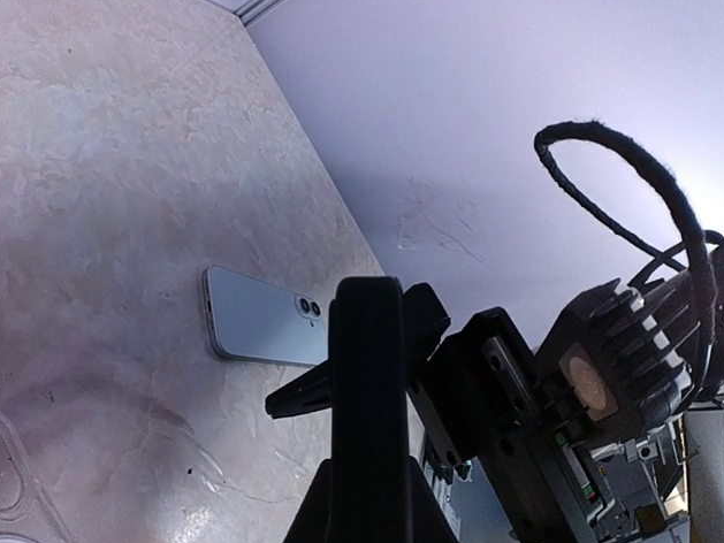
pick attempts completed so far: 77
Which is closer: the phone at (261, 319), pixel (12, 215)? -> pixel (12, 215)
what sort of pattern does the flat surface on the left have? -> mottled, marble-like
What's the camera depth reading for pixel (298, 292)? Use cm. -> 39.6 cm
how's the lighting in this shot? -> dim with a cool purplish tint
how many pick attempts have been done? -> 77 pick attempts
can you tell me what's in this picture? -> a pale phone lies face down on a mottled surface beside a plain wall, with black gripper parts and a looping dark cable in front.
